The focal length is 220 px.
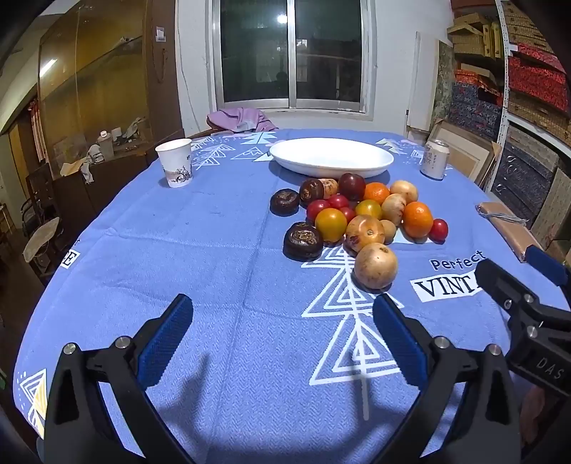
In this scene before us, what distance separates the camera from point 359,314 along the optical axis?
17.4 centimetres

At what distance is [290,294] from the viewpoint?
0.20 meters

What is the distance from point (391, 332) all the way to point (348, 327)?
85 mm

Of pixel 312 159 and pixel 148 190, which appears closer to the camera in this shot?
pixel 148 190

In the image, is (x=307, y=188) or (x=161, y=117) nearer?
(x=307, y=188)

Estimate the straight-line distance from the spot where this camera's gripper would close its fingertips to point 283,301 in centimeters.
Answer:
6.6

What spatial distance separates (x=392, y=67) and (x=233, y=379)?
5.909 ft

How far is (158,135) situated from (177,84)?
1.536 ft

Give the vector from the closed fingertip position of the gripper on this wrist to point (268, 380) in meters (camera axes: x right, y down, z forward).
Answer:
(-0.009, 0.070, 0.003)

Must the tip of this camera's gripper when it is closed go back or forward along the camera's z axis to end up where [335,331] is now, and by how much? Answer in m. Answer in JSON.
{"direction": "forward", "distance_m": 0.032}

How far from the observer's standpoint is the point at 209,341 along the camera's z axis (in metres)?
0.16

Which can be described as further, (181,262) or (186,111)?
(186,111)

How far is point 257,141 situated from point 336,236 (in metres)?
0.48

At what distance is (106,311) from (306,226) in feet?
0.80

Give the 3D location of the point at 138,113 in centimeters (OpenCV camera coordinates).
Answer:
(-86.2, -73.3, 95.8)

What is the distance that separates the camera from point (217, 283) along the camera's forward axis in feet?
0.68

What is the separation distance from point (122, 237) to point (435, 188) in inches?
23.20

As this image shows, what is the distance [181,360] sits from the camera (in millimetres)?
141

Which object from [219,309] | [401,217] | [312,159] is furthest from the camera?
[312,159]

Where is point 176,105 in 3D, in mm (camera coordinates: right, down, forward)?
(-733, -898, 1201)

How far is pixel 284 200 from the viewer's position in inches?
11.70

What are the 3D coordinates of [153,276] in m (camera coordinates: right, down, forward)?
(-0.142, 0.046, 0.211)

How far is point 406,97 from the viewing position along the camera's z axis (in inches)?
47.31

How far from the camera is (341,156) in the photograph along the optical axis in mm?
478

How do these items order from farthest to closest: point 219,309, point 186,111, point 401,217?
point 186,111 > point 401,217 > point 219,309

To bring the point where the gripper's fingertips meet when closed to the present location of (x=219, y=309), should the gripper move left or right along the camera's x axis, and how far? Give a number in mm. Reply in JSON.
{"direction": "left", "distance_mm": 56}

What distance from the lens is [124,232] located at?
270 mm
